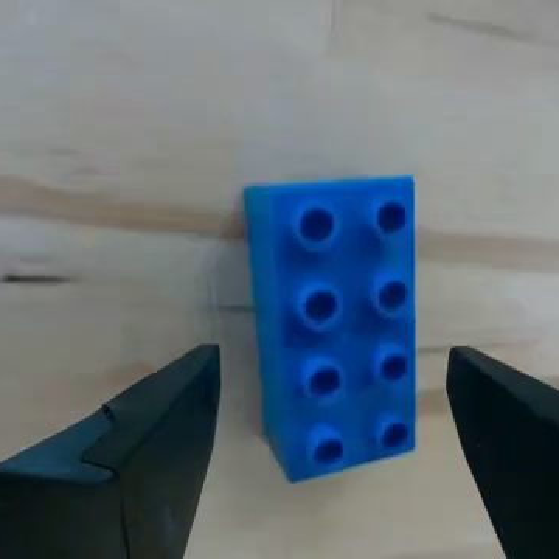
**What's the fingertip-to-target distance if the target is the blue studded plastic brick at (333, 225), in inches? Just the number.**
1.3

